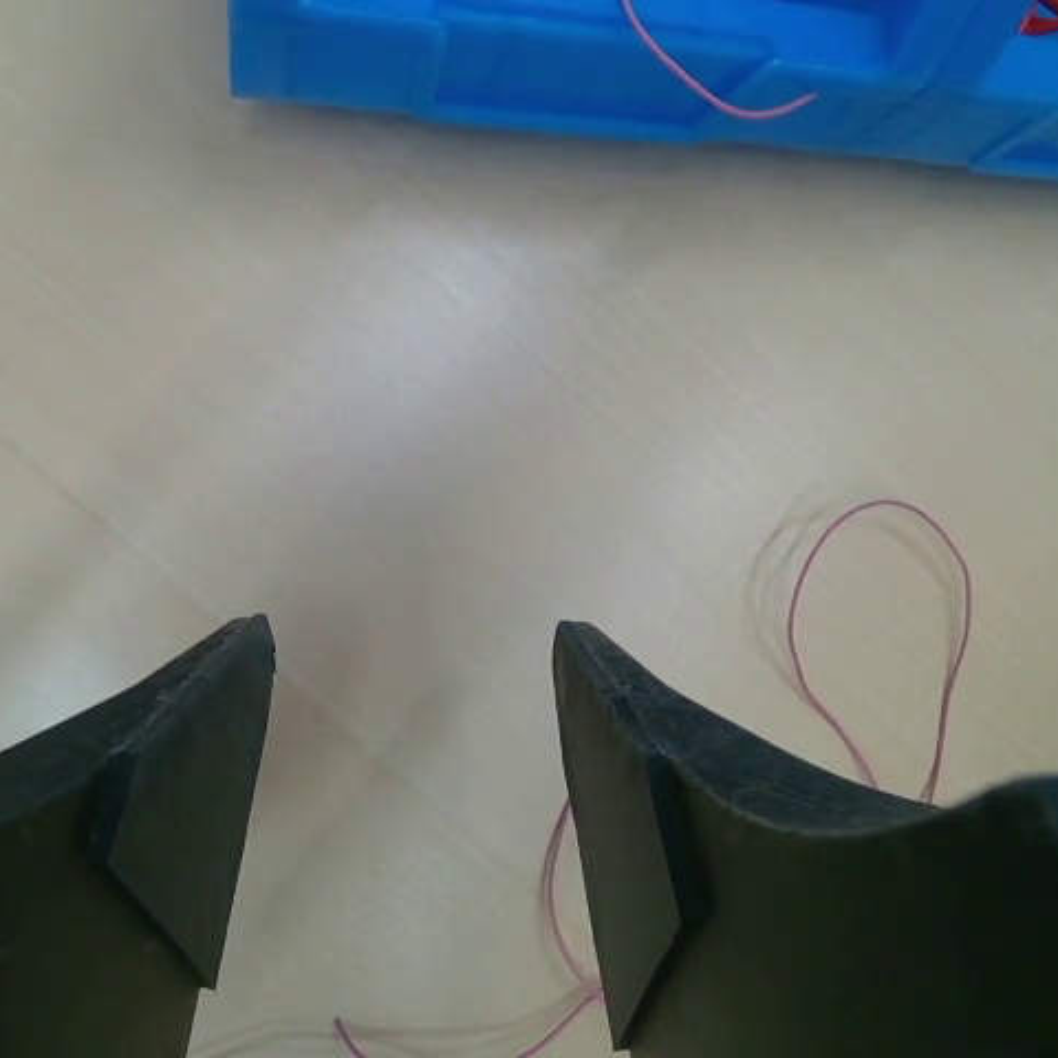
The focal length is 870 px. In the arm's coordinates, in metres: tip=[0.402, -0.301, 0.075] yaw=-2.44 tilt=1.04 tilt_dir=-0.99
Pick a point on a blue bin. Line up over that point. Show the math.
Blue bin: pixel (940, 82)
Going straight down, the gripper lands at: (370, 641)
Error right in the picture ≈ 0.120 m
Error up in the picture ≈ 0.123 m
Picture right, in the arm's axes = (cos(yaw), sin(yaw)) = (cos(-2.44), sin(-2.44)) = (-0.764, -0.645)
Picture up, in the arm's axes = (-sin(yaw), cos(yaw)) = (0.645, -0.764)
Move = error right × picture right + error up × picture up = 0.120 × (-0.764, -0.645) + 0.123 × (0.645, -0.764) = (-0.012, -0.171) m
Target = tip + move = (0.402, -0.301) + (-0.012, -0.171) = (0.390, -0.472) m
Length of the move = √((-0.012)² + (-0.171)²) = 0.171 m
Lined up before the move (within 0.02 m)? 0.171 ≥ 0.02, so no
